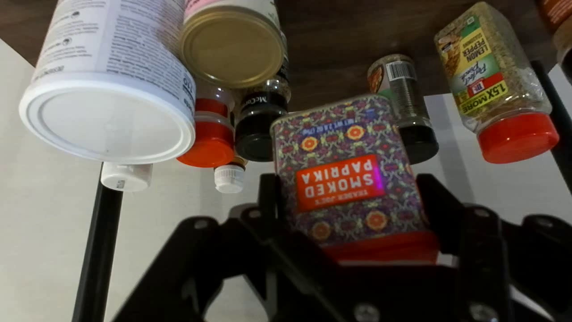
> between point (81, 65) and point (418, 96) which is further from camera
point (418, 96)
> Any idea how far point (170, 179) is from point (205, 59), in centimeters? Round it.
41
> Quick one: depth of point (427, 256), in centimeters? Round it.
13
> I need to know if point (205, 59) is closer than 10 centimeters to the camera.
no
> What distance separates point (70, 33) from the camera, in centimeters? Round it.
19
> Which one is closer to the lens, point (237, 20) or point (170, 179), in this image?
point (237, 20)
